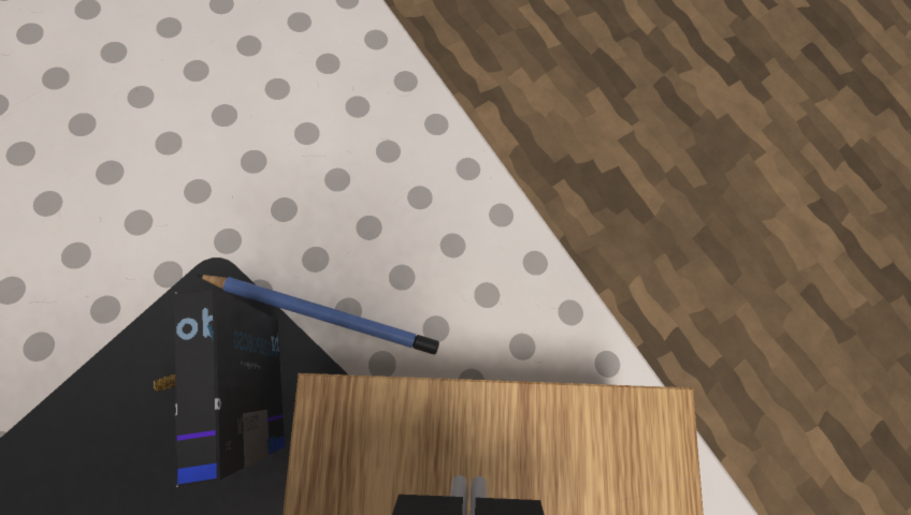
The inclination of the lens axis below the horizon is 75 degrees.
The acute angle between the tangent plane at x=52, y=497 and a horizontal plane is 0 degrees.
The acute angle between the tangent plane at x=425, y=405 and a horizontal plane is 0 degrees.
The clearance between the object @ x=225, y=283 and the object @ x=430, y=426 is 13 mm.
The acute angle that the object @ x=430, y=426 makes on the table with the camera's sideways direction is 2 degrees.
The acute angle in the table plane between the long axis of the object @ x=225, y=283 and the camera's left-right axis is 16 degrees.
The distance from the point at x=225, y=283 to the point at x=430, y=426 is 138 mm.
